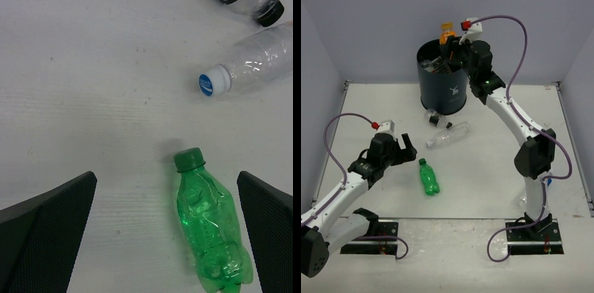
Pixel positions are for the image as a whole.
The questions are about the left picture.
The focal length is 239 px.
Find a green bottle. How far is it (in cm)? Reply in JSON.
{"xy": [210, 223], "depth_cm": 24.4}
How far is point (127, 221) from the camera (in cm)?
25.8
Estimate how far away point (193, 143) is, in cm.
28.6
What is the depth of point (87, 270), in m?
0.243
